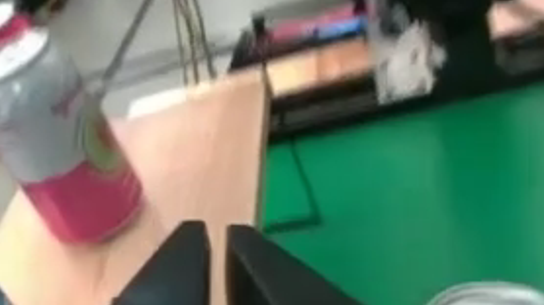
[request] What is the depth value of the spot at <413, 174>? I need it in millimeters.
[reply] Maybe 570 mm.
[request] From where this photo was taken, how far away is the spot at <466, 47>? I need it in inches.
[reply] Looks like 24.2 in.
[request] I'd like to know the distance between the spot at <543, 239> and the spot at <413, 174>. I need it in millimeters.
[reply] Close to 121 mm.
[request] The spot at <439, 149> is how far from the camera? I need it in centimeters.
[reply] Somewhere near 58.6 cm.
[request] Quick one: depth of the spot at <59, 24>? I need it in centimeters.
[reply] I'd say 395.5 cm.
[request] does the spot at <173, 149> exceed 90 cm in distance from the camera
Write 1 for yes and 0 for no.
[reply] 0
